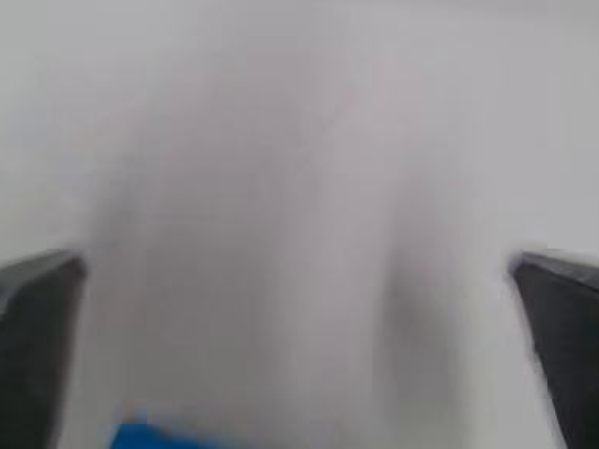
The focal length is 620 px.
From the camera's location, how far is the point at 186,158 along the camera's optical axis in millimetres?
172

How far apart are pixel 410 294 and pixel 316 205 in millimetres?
34

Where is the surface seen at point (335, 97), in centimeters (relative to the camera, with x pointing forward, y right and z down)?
(18.0, 1.0, -3.7)

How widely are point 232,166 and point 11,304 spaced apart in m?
0.11

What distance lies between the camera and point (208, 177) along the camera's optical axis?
0.17 metres

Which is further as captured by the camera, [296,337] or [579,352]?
[296,337]

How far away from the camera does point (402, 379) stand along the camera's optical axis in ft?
0.46

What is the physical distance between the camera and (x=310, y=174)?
169mm

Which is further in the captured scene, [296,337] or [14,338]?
[296,337]

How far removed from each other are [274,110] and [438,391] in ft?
0.29

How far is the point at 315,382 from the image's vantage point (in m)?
0.14

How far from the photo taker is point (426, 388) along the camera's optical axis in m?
0.14

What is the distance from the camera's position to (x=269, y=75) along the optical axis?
0.18 metres

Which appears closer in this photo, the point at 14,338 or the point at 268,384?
the point at 14,338

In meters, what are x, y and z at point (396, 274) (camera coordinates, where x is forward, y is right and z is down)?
(0.154, 0.023, 0.012)

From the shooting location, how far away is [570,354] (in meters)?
0.09

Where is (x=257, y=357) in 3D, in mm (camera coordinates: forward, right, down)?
(144, -10, 31)

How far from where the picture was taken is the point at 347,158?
0.17 m

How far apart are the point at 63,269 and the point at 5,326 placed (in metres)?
0.02

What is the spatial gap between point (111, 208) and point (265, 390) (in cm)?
6.5

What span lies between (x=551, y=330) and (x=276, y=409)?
6.7 cm
